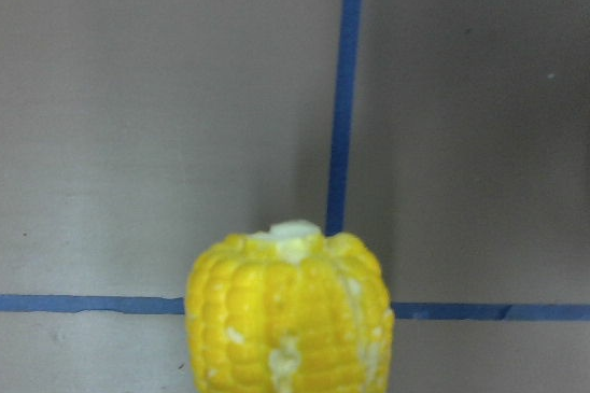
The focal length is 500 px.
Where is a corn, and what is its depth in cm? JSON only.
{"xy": [290, 317], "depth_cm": 10.6}
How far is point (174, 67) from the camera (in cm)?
26.0
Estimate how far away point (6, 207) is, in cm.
27.2
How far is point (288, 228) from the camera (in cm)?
12.3
